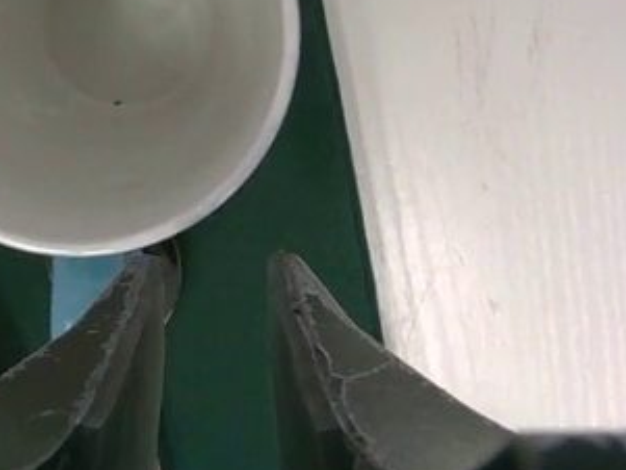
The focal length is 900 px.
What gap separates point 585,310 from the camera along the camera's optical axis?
11.82 inches

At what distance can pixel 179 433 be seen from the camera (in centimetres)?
28.9

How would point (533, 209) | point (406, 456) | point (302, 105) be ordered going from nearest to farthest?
point (406, 456) → point (302, 105) → point (533, 209)

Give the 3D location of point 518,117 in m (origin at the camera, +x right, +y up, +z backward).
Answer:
(0.063, 0.037, -0.283)

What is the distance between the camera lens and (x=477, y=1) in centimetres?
27.3

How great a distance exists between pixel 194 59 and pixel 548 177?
11.7 cm

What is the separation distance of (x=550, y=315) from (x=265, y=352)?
0.09m

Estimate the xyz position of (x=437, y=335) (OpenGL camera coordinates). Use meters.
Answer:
(0.039, -0.032, -0.296)

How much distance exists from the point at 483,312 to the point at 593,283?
0.04 m

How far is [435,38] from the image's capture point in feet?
0.90

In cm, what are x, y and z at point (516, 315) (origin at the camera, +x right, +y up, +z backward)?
(6.4, -2.5, -29.8)

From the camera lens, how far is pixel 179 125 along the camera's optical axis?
0.25 meters

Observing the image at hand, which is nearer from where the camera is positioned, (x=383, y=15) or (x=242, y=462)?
(x=383, y=15)

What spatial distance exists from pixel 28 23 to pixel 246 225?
3.46 inches

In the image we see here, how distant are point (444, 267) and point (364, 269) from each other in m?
0.03

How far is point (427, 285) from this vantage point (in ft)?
0.96

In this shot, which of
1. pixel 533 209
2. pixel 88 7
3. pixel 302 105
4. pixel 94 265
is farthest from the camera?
pixel 533 209

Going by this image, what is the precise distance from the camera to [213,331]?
0.28m

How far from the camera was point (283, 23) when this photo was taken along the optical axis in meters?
0.16

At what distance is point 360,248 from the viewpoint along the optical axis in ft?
0.92

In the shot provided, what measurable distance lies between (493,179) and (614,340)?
0.220 ft

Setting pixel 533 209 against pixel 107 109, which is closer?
pixel 107 109
